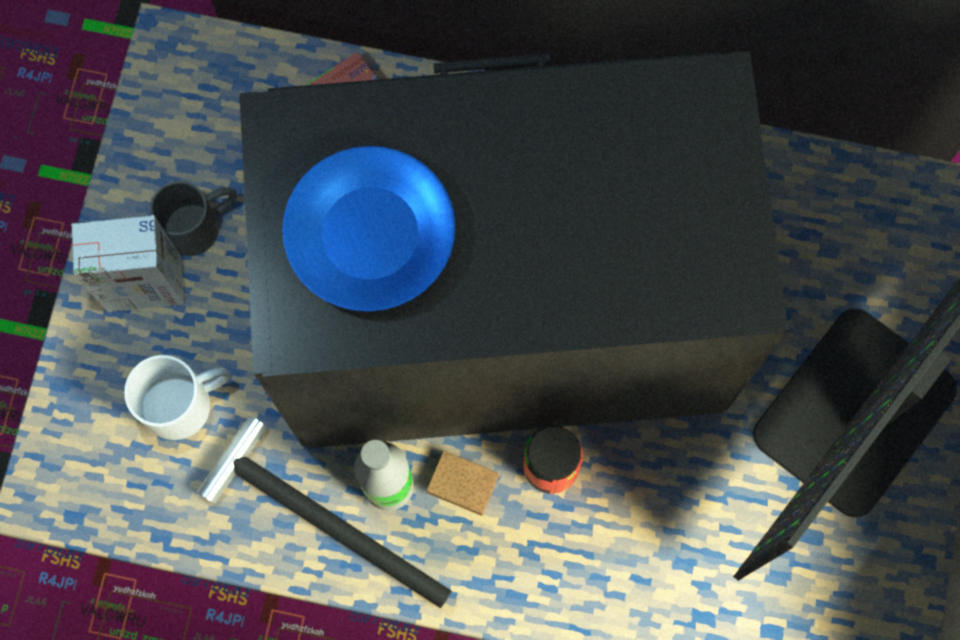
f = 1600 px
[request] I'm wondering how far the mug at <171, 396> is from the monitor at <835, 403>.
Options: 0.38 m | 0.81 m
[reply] 0.81 m
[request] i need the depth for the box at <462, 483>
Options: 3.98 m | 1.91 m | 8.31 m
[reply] 1.91 m
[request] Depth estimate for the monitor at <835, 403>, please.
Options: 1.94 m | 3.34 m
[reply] 1.94 m
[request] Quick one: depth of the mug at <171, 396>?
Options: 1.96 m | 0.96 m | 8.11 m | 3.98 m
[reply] 1.96 m
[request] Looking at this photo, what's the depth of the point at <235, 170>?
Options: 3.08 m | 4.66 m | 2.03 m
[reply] 2.03 m
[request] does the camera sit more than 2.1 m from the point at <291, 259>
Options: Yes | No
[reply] No
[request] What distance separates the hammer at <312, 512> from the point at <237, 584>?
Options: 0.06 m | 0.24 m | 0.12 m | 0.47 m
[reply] 0.12 m
